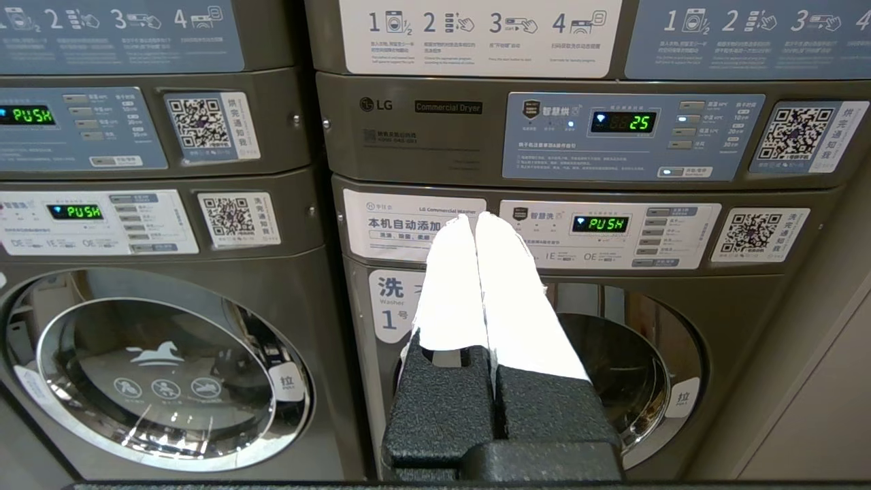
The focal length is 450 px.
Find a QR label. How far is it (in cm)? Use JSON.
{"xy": [237, 211], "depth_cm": 62.4}
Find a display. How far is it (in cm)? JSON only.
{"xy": [609, 121], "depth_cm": 50.5}
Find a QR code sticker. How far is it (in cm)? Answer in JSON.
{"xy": [799, 123], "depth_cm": 51.0}
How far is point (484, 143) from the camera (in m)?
0.529
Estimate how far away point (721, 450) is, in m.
0.898
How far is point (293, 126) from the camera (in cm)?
57.8
